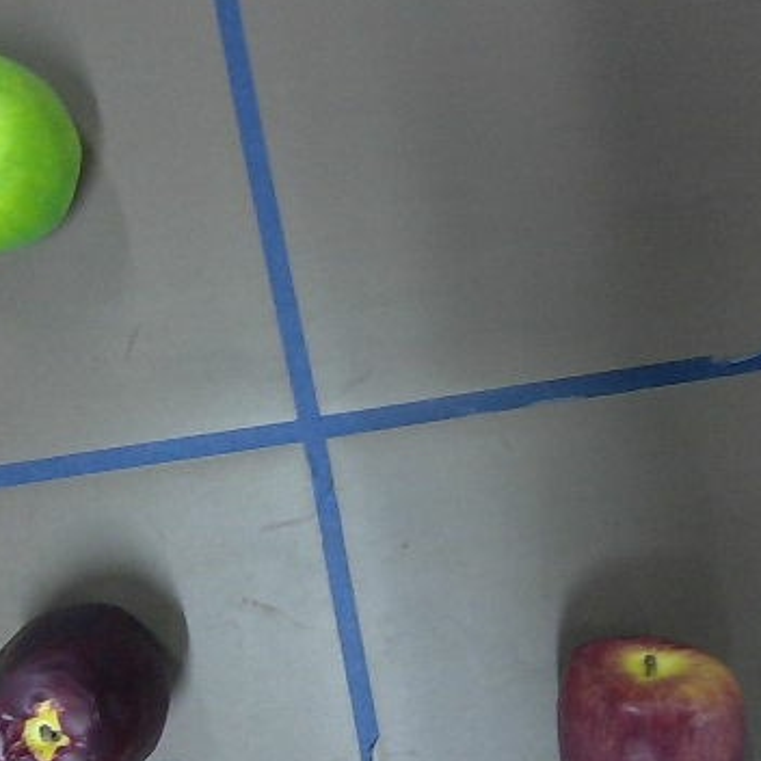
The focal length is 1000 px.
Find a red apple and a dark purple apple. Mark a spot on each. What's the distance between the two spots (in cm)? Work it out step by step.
Red apple: pixel (649, 708), depth ≈ 38.2 cm
Dark purple apple: pixel (68, 712), depth ≈ 38.1 cm
Offset across the image ≈ 22.1 cm
Depth offset = 38.2 - 38.1 = 0.1 cm
Total distance = sqrt(offset across the image^2 + depth offset^2) = sqrt(22.1^2 + 0.1^2) = 22.1 cm
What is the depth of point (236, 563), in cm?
44.9
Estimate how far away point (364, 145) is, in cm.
42.4
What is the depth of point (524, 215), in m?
0.426
